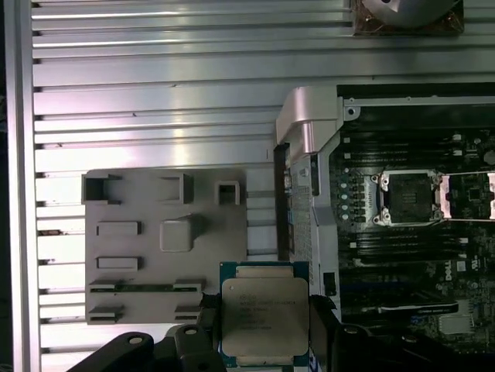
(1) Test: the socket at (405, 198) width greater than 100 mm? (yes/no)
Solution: No
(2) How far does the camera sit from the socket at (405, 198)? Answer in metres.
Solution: 0.409 m, roughly.
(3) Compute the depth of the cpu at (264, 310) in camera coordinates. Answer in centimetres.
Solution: Around 15.0 cm.
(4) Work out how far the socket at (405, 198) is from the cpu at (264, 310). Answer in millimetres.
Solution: My estimate is 334 mm.
